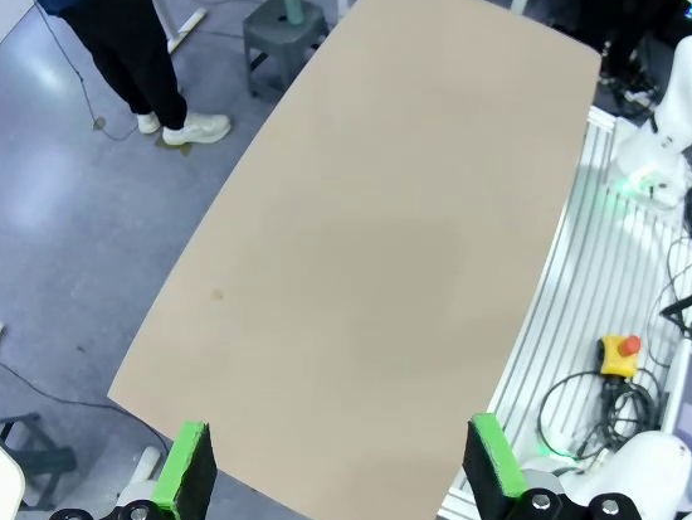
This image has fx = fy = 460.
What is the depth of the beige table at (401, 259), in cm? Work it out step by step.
Real size ≈ 59.5 cm
Opposite edges: (231, 175), (523, 320)
Size in pixels = √((523 − 231)² + (320 − 175)²) = 326 px
Distance from the camera = focal length × real size / size in pixels = 460 × 59.5 / 326 = 84.0 cm
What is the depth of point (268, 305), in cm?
76.9
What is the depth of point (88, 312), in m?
1.72
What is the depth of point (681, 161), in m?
0.85
